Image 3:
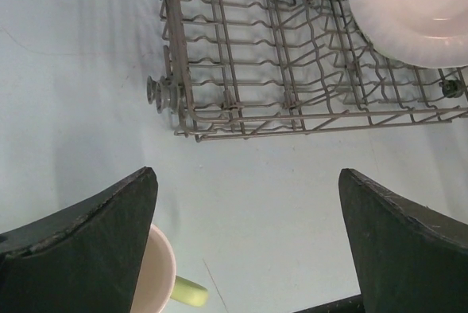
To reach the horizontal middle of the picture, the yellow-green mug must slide right.
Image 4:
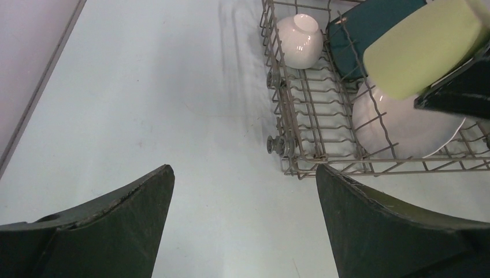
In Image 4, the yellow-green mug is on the right.
